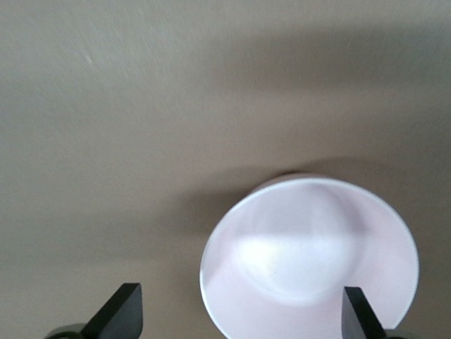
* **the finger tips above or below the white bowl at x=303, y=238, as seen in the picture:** below
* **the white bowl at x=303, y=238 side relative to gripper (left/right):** right
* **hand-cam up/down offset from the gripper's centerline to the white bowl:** 1.2 centimeters up
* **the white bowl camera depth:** 23.9 centimeters
